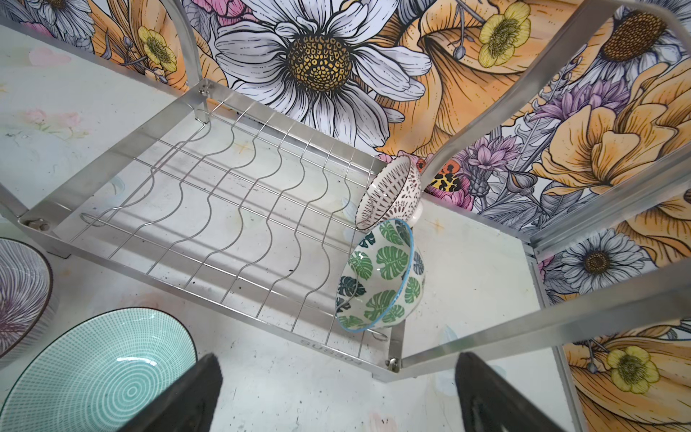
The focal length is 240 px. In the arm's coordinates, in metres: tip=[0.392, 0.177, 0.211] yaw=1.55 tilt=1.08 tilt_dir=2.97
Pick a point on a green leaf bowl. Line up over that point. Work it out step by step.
Green leaf bowl: at (380, 288)
Going straight down, the gripper lands at: (284, 390)
Gap right in the picture ≈ 0.101 m
Gap up in the picture ≈ 0.098 m
Picture right, in the arm's axes = (cos(yaw), sin(yaw)) = (cos(1.55), sin(1.55)) = (0.021, 1.000)
Picture up, in the arm's axes = (-sin(yaw), cos(yaw)) = (-1.000, 0.021)
Move = gap right × picture right + gap up × picture up = 0.101 × (0.021, 1.000) + 0.098 × (-1.000, 0.021) = (-0.096, 0.103) m
New position = tip + move = (0.392, 0.177) + (-0.096, 0.103) = (0.296, 0.280) m
Length of the move = √((-0.096)² + 0.103²) = 0.141 m
Lined up before moving (within 0.02 m)? 0.141 ≥ 0.02, so no
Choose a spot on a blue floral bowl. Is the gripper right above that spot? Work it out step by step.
Blue floral bowl: at (104, 369)
Going straight down, the gripper lands at: (284, 390)
Gap right in the picture ≈ -0.158 m
Gap up in the picture ≈ 0.012 m
Picture right, in the arm's axes = (cos(yaw), sin(yaw)) = (cos(1.55), sin(1.55)) = (0.021, 1.000)
Picture up, in the arm's axes = (-sin(yaw), cos(yaw)) = (-1.000, 0.021)
Move = gap right × picture right + gap up × picture up = -0.158 × (0.021, 1.000) + 0.012 × (-1.000, 0.021) = (-0.015, -0.158) m
New position = tip + move = (0.392, 0.177) + (-0.015, -0.158) = (0.377, 0.019) m
Length of the move = √((-0.015)² + (-0.158)²) = 0.159 m
Lined up (within 0.02 m)? 0.159 ≥ 0.02, so no
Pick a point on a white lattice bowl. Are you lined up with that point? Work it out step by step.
White lattice bowl: at (404, 194)
Going straight down, the gripper lands at: (284, 390)
Gap right in the picture ≈ 0.106 m
Gap up in the picture ≈ 0.179 m
Picture right, in the arm's axes = (cos(yaw), sin(yaw)) = (cos(1.55), sin(1.55)) = (0.021, 1.000)
Picture up, in the arm's axes = (-sin(yaw), cos(yaw)) = (-1.000, 0.021)
Move = gap right × picture right + gap up × picture up = 0.106 × (0.021, 1.000) + 0.179 × (-1.000, 0.021) = (-0.177, 0.110) m
New position = tip + move = (0.392, 0.177) + (-0.177, 0.110) = (0.215, 0.287) m
Length of the move = √((-0.177)² + 0.110²) = 0.208 m
Lined up (within 0.02 m)? 0.208 ≥ 0.02, so no
